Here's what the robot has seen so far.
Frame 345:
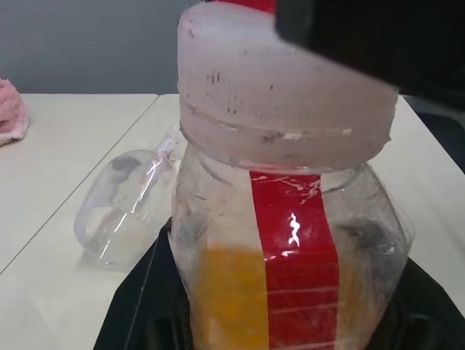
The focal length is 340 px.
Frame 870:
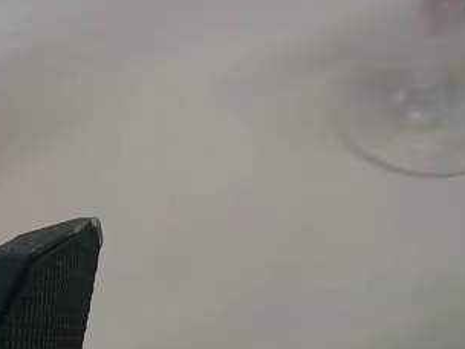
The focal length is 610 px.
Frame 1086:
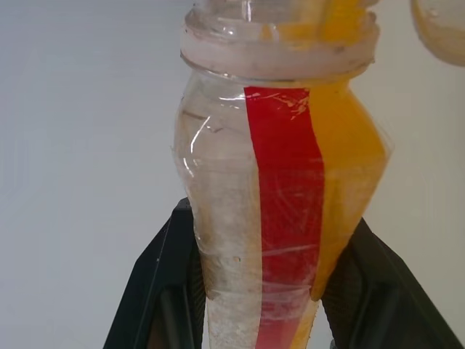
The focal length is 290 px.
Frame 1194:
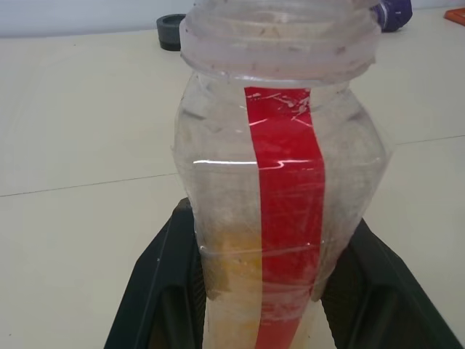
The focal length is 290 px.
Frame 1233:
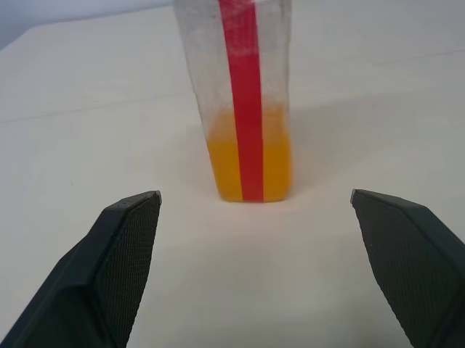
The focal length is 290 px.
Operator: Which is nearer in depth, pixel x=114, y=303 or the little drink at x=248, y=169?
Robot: pixel x=114, y=303
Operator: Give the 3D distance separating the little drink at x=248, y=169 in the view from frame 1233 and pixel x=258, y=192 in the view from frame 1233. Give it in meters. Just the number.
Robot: 0.017
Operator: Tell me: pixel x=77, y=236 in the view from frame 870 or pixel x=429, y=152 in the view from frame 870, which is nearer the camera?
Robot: pixel x=77, y=236 in the view from frame 870
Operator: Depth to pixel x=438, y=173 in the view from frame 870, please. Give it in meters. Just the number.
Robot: 0.226
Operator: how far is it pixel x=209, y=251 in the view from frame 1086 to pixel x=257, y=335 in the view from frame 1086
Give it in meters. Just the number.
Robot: 0.033
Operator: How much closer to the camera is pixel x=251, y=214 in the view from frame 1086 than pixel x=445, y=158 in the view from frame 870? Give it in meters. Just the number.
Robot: 0.172
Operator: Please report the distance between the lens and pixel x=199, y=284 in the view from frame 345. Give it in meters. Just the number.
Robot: 0.060
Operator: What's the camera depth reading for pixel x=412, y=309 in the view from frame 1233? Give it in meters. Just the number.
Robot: 0.069
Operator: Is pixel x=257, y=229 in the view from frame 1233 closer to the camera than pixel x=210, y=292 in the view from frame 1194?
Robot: no
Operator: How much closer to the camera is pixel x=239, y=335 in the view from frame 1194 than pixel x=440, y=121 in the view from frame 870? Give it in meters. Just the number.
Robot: 0.171
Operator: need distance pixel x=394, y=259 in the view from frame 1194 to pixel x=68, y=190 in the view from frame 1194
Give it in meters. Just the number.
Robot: 0.236
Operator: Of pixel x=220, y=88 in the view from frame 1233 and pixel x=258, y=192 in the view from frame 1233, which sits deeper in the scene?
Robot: pixel x=258, y=192 in the view from frame 1233
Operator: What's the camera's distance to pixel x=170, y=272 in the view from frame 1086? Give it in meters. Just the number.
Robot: 0.062
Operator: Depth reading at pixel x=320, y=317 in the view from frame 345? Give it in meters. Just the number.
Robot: 0.057
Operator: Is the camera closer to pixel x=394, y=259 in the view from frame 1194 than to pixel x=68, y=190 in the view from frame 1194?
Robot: yes
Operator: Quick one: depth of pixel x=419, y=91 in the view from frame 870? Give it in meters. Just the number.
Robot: 0.261
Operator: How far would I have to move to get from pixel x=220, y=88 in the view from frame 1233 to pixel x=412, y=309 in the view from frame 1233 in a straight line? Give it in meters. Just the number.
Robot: 0.105
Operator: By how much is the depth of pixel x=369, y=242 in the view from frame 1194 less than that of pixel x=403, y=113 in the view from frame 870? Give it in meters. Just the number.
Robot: 0.184
